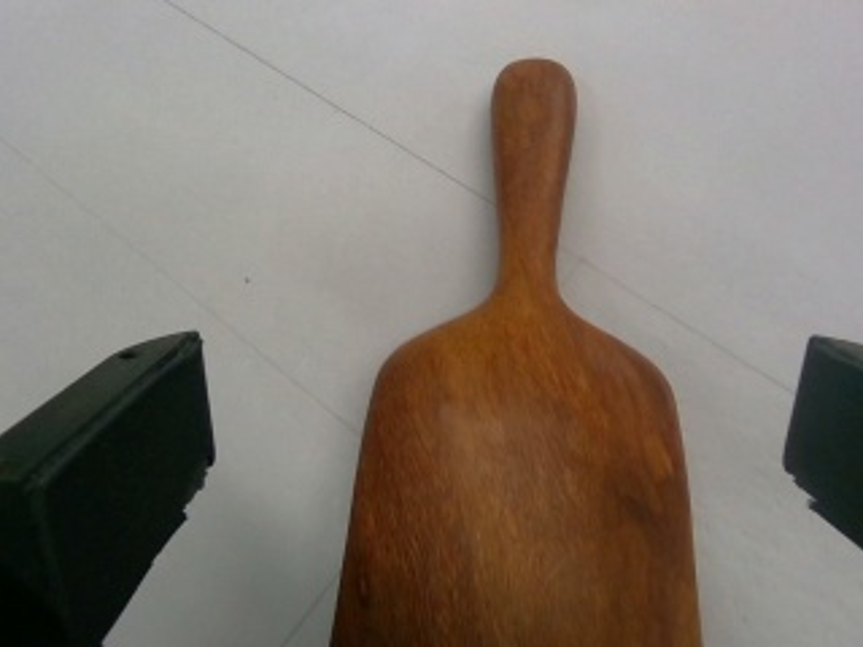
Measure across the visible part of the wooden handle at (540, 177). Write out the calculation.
Real size ≈ 2.2 cm
Opposite edges: (497, 174), (564, 180)
Apparent size = sqrt((564 - 497)^2 + (180 - 174)^2) = 67 px
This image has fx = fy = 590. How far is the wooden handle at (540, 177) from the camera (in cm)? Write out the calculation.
Distance from the camera = focal length * real size / apparent size = 590 * 2.2 / 67 = 19.4 cm
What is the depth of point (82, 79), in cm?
24.9
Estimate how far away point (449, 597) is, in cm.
12.8
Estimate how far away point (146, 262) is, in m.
0.218
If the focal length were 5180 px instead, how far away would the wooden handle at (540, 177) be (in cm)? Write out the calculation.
Distance from the camera = focal length * real size / apparent size = 5180 * 2.2 / 67 = 170.1 cm
